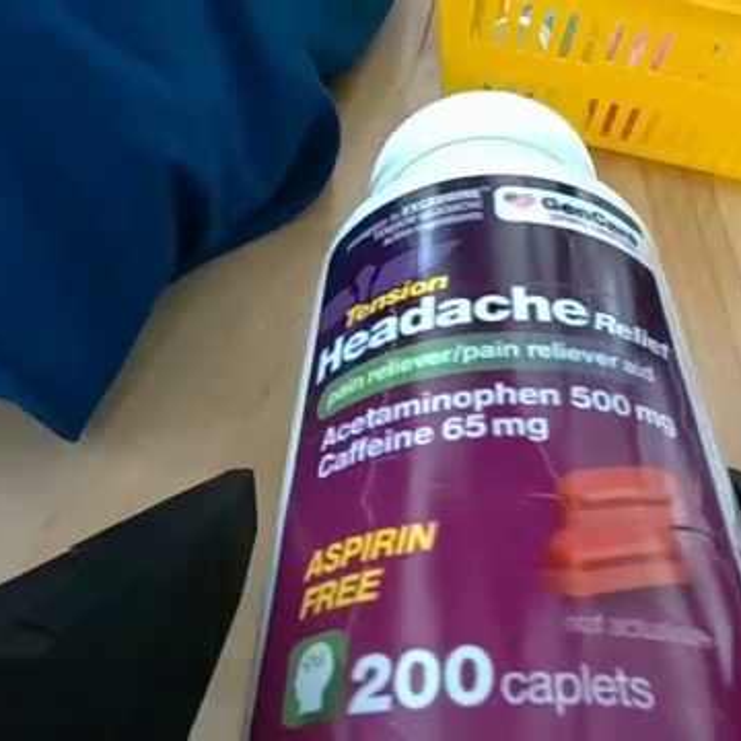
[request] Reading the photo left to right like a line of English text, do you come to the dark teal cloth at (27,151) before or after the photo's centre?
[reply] before
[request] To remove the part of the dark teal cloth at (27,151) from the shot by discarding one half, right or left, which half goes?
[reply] left
